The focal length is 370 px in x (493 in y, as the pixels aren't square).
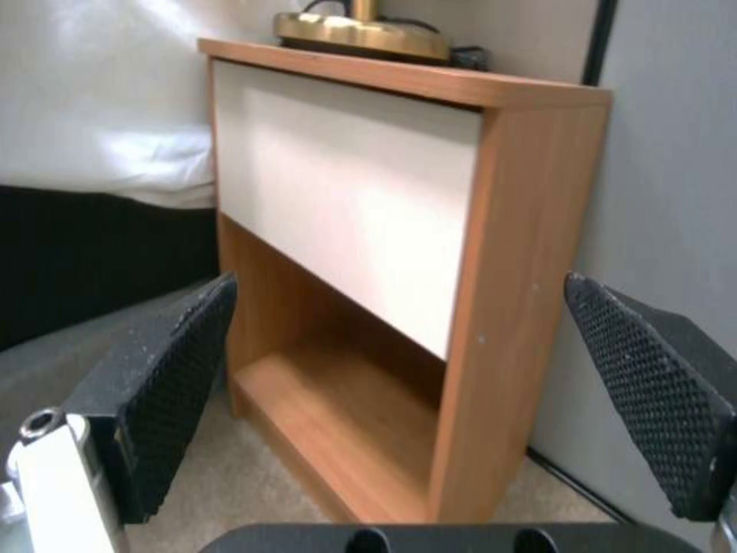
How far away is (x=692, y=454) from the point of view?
7.6cm

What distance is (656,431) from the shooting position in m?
0.09

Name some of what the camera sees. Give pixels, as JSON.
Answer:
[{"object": "nightstand", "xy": [430, 254]}]
